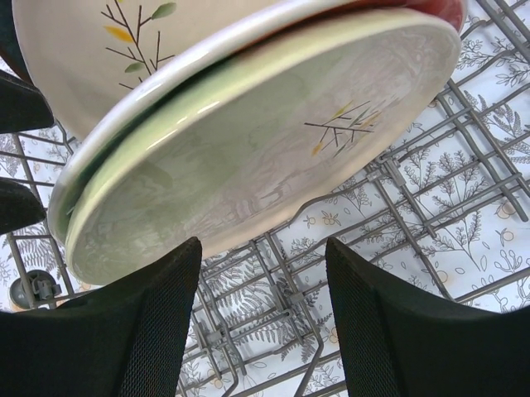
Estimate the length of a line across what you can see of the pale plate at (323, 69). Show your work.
Actual span ≈ 15.4 cm
Edge pixels: (68, 264), (435, 18)
Span in pixels = sqrt((435 - 68)^2 + (264 - 18)^2) = 442 px
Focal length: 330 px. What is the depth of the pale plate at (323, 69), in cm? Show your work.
Depth = focal length * actual span / span in pixels = 330 * 15.4 / 442 = 11.5 cm
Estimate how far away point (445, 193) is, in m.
0.248
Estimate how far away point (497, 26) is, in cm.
24.4
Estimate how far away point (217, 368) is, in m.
0.293
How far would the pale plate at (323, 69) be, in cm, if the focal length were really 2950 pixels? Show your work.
Depth = focal length * actual span / span in pixels = 2950 * 15.4 / 442 = 102.8 cm
